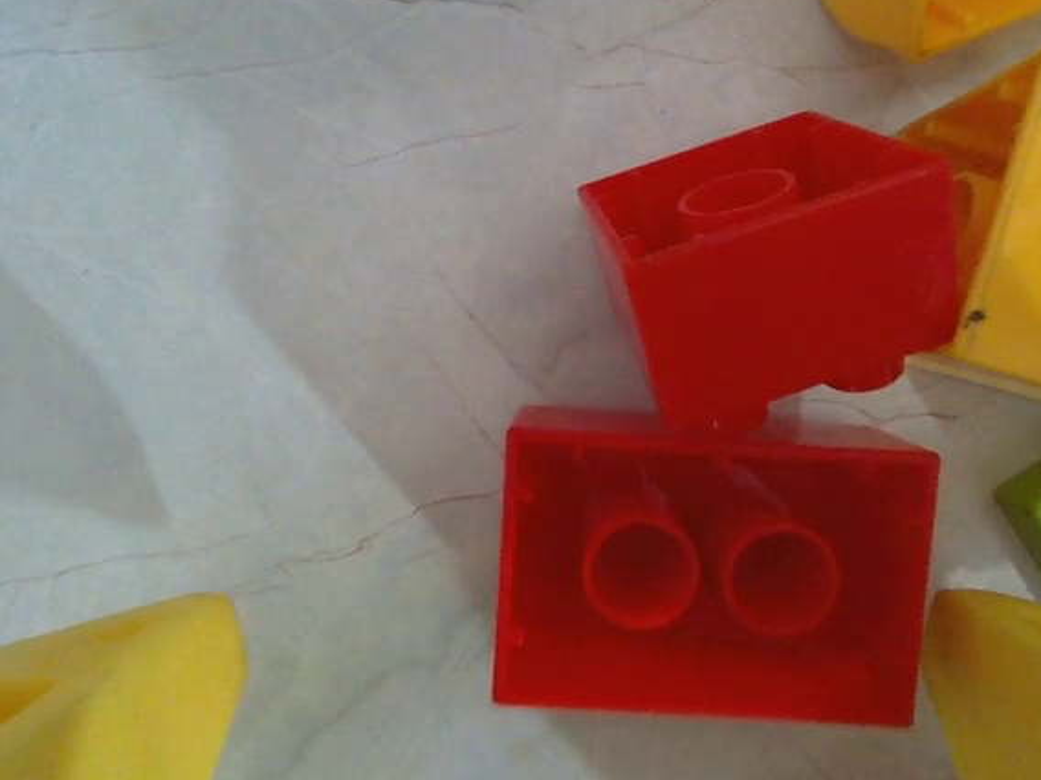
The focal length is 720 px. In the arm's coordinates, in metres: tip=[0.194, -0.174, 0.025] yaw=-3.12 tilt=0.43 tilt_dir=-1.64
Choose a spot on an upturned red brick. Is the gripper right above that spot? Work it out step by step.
Upturned red brick: at (715, 566)
Spot straight below the gripper: (581, 631)
Error right in the picture ≈ 0.015 m
Error up in the picture ≈ 0.012 m
Picture right, in the arm's axes = (cos(yaw), sin(yaw)) = (cos(-3.12), sin(-3.12)) = (-1.000, -0.022)
Picture up, in the arm's axes = (-sin(yaw), cos(yaw)) = (0.022, -1.000)
Move = error right × picture right + error up × picture up = 0.015 × (-1.000, -0.022) + 0.012 × (0.022, -1.000) = (-0.015, -0.012) m
Target = tip + move = (0.194, -0.174) + (-0.015, -0.012) = (0.179, -0.186) m
Distance to move = √((-0.015)² + (-0.012)²) = 0.019 m
Lined up (within 0.02 m)? 0.019 < 0.02, so yes
